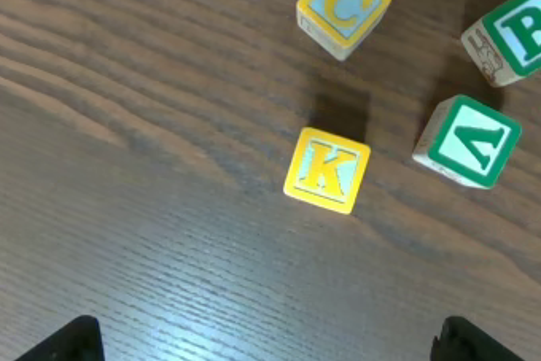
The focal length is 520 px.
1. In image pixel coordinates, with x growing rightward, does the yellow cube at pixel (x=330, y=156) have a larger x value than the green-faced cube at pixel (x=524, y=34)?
No
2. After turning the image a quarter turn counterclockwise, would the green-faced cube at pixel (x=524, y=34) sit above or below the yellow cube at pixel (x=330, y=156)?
Above
